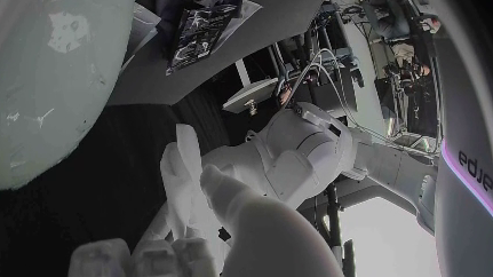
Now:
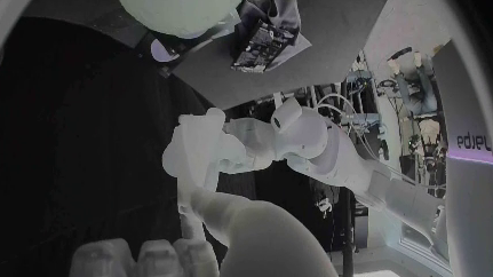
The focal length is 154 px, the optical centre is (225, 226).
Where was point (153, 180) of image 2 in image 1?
[127, 206]
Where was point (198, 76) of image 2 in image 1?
[136, 92]
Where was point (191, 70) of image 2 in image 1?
[126, 92]
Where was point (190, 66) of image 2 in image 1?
[123, 90]
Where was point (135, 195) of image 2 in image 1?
[115, 233]
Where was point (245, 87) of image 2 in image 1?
[194, 74]
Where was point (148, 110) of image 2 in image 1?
[100, 138]
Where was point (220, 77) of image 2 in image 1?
[161, 80]
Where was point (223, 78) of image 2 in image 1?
[166, 79]
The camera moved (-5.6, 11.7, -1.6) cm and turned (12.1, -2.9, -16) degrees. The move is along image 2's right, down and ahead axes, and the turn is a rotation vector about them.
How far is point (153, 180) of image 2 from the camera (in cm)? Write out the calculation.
Match in image 1: (127, 206)
Lens distortion: too large to triangulate
Depth: about 65.6 cm
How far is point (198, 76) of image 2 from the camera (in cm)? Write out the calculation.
Match in image 1: (136, 92)
Lens distortion: too large to triangulate
Depth: about 40.3 cm
